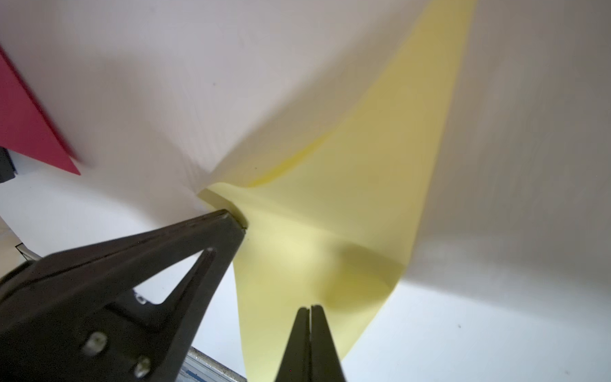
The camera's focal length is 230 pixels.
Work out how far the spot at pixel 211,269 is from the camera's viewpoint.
109 mm

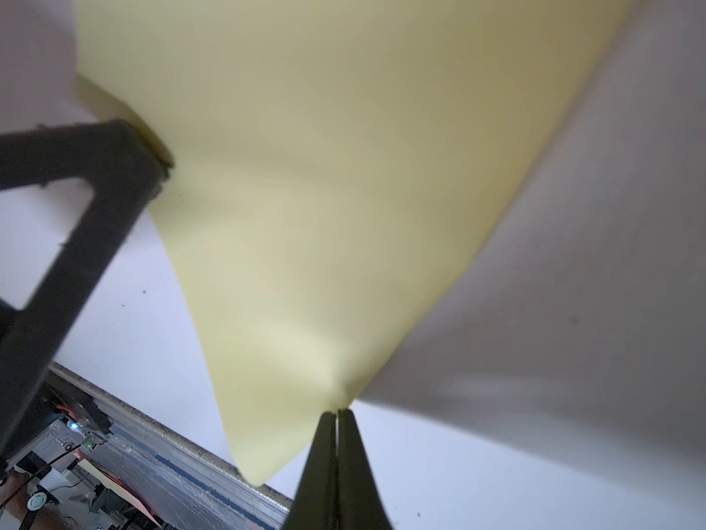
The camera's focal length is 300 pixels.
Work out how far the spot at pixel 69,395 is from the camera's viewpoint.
296 mm

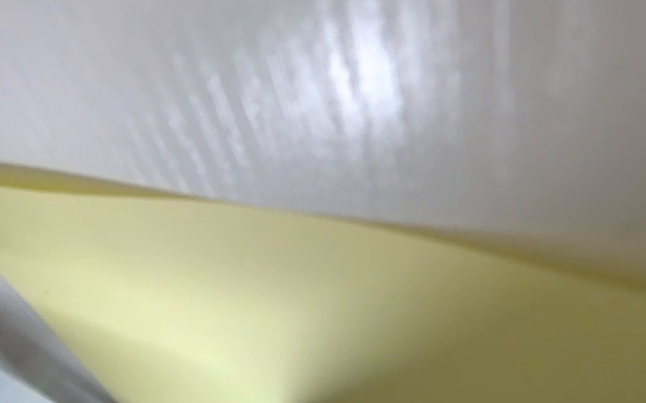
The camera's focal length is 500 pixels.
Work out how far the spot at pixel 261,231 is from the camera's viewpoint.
62 mm

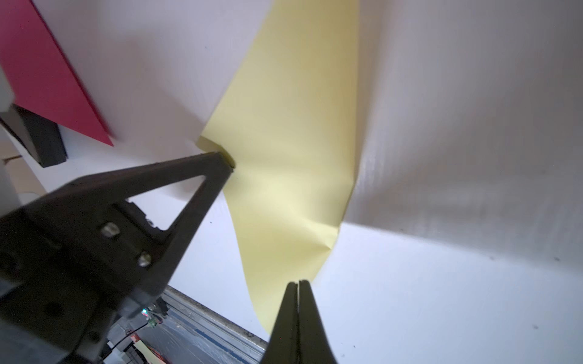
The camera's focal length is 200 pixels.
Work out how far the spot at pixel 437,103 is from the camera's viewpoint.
72 mm

